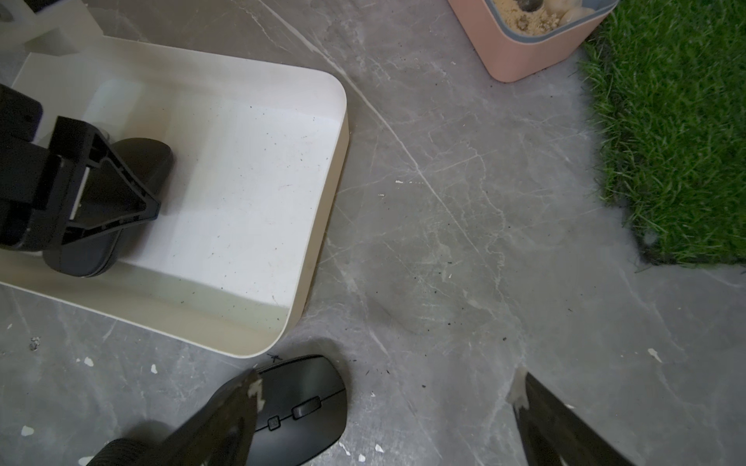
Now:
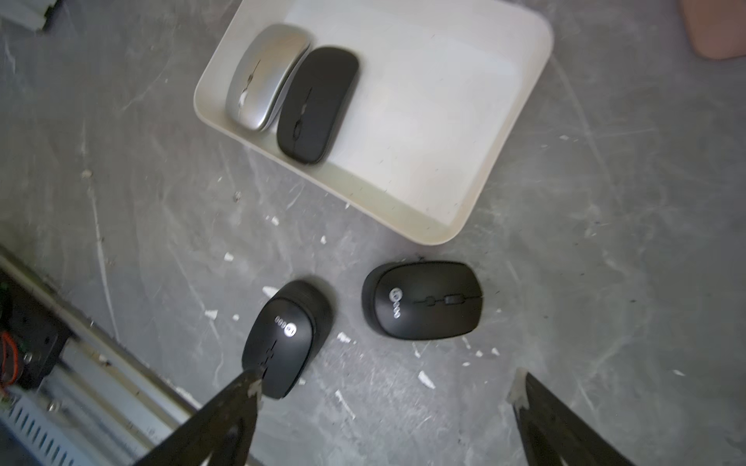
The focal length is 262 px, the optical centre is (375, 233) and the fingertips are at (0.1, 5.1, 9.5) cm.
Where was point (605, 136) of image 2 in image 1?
[437, 172]
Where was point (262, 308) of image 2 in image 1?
out of view
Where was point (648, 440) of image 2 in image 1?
out of view
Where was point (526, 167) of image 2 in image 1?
[368, 221]
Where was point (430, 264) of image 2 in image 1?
[278, 368]
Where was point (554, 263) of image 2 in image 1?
[419, 320]
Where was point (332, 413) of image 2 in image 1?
out of view
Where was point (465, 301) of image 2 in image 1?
[322, 405]
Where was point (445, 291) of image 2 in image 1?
[295, 400]
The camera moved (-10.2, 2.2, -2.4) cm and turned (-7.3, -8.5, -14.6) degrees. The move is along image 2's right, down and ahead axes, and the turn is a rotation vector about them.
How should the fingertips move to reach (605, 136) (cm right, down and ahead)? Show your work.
Same point in image 1: (437, 172)
Lens distortion: small
Without the rotation = (437, 172) rotated by (7.3, 8.5, 14.6) degrees = (502, 156)
Shift in x = 502 − 605 = -103 px
Pixels from centre = 502 − 375 = 127 px
Depth = (focal length × move right − pixels from centre × move ahead) / shift = (262 × (-10.2) − 127 × (-2.4)) / (-103) = (-2672.4 − (-304.8)) / (-103) = -2367.6 / (-103) = 23.0 cm
Right of the camera ≈ 20.2 cm
Down from the camera ≈ -7.9 cm
Offset = (right, down, depth) − fingertips = (20.2, -7.9, 23.0) − (0.1, 5.1, 9.5) = (20.1, -13.0, 13.5) cm
Between the fingers? no
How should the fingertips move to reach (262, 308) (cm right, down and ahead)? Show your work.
Same point in image 1: out of view, so can't triangulate
Depth by eye ≈ 23.4 cm
Right of the camera ≈ -10.1 cm
Down from the camera ≈ 6.2 cm
Offset = (right, down, depth) − fingertips = (-10.1, 6.2, 23.4) − (0.1, 5.1, 9.5) = (-10.2, 1.1, 13.9) cm
Between the fingers? no
